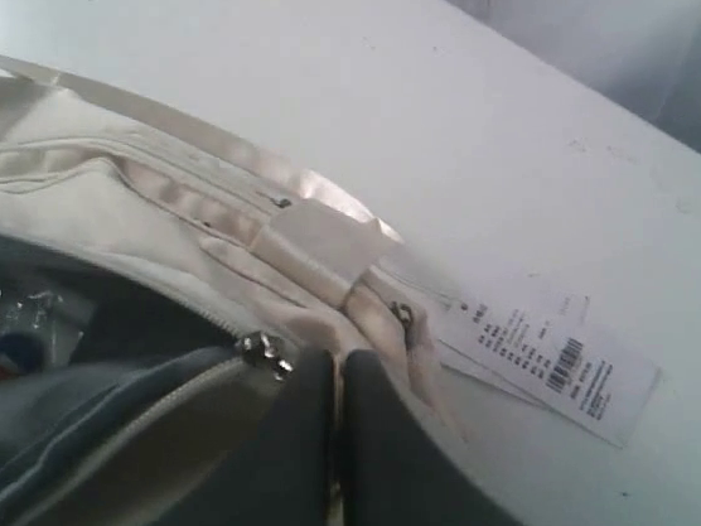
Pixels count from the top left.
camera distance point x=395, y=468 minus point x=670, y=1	-338 millimeters
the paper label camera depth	347 millimeters
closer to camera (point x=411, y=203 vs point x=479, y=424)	Point x=479, y=424
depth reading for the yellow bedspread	Not found
